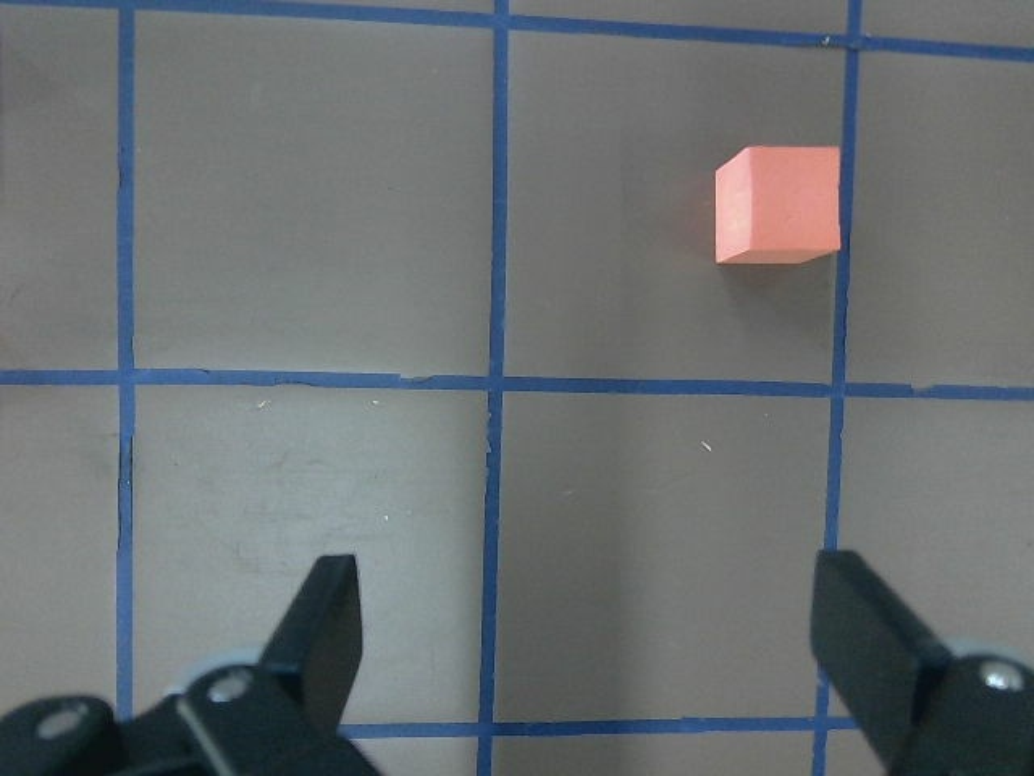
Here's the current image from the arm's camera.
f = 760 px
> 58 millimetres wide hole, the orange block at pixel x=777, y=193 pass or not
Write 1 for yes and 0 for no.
0
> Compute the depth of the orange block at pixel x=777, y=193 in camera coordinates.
45.8 centimetres
